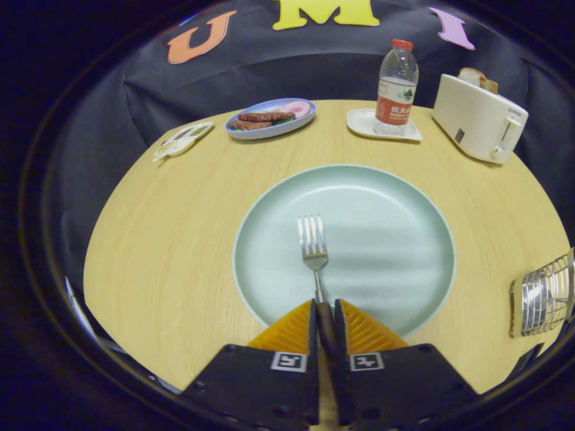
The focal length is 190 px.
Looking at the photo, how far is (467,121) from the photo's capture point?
178mm

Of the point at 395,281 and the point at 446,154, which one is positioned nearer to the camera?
the point at 395,281

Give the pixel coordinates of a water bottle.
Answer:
(397, 86)

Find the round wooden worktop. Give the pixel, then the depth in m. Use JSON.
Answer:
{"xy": [181, 227], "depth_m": 0.246}

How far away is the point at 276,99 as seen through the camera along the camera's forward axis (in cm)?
54.6

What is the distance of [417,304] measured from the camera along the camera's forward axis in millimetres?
120

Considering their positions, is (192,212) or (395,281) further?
(192,212)

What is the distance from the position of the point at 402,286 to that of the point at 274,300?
115 mm

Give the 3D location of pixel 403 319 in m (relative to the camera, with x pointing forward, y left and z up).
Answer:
(0.115, -0.090, -0.101)

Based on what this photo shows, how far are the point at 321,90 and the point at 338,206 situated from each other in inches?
21.54

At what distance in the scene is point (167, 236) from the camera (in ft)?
0.794

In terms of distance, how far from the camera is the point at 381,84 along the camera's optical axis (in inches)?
8.20

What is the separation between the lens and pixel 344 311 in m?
0.113

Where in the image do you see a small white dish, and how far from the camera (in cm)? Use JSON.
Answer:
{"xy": [183, 140], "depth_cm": 41.4}

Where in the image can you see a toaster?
[477, 120]

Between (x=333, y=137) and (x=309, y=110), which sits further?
(x=309, y=110)

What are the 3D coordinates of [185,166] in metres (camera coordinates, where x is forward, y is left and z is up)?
(0.349, 0.220, 0.115)

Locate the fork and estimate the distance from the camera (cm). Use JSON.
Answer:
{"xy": [313, 245], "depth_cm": 18.2}

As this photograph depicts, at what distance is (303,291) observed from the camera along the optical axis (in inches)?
6.17

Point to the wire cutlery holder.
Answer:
(548, 293)

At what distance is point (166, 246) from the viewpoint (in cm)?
23.1

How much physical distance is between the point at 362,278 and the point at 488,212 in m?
0.220

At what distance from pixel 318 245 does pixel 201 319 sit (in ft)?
0.525
